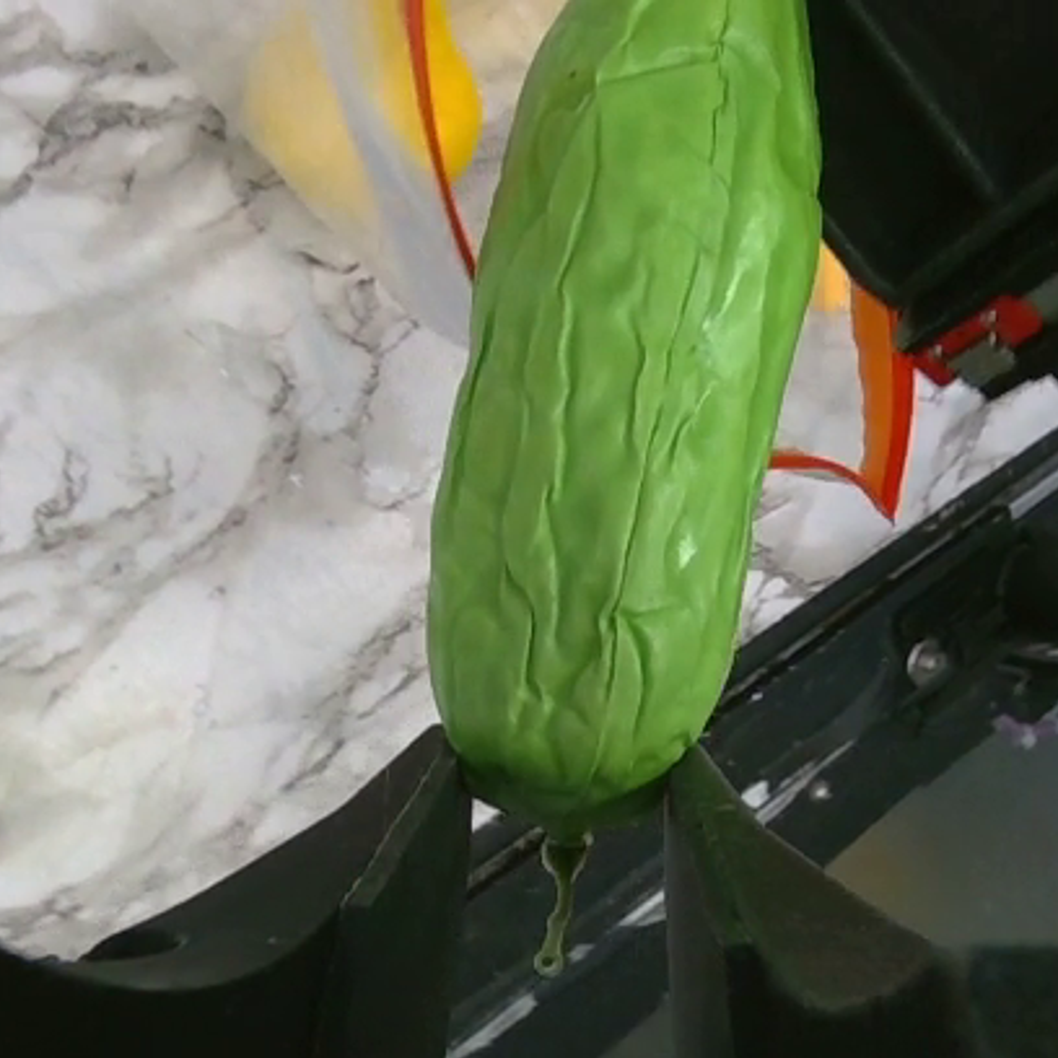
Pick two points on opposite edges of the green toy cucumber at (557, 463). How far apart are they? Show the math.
Real span ~ 4.1 cm
Edge pixels: (448, 440), (755, 506)
Apparent span = sqrt((755 - 448)**2 + (506 - 440)**2) = 314 px
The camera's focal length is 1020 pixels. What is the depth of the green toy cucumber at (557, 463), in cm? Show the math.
Distance = focal length * real span / apparent span = 1020 * 4.1 / 314 = 13.3 cm
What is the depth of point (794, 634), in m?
0.54
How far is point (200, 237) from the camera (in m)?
0.35
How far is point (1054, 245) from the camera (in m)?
0.14
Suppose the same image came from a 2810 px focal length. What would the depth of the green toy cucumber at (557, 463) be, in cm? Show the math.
Distance = focal length * real span / apparent span = 2810 * 4.1 / 314 = 36.7 cm
